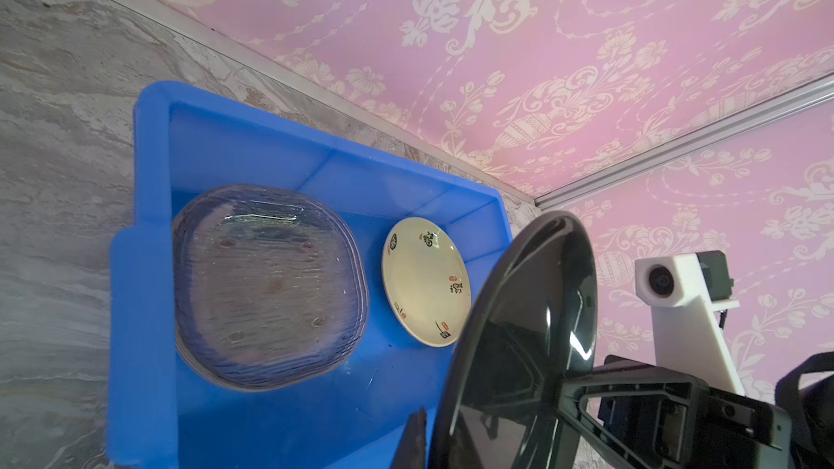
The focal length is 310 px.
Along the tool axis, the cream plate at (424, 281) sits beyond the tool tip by 27 cm.
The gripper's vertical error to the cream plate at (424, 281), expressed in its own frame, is 12 cm down.
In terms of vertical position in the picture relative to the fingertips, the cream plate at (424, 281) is further up.
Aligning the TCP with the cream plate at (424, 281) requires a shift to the left.
